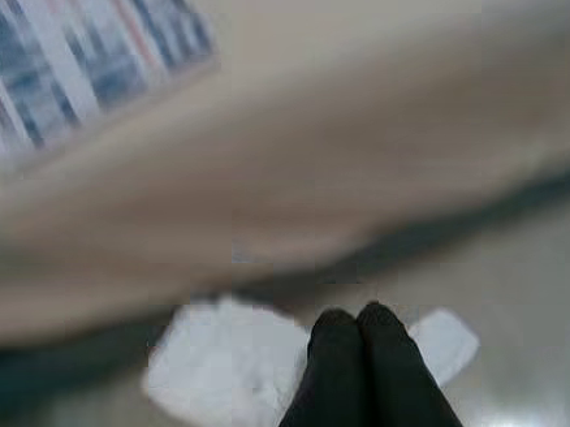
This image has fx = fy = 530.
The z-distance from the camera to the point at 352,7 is 0.417 metres.
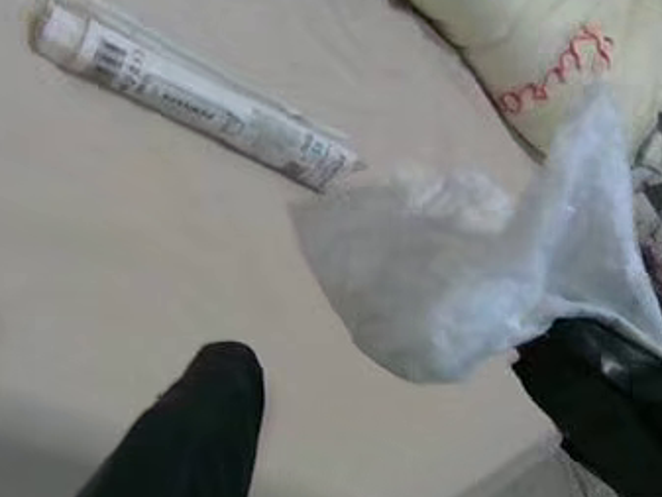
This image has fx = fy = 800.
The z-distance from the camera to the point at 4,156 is 0.272 metres.
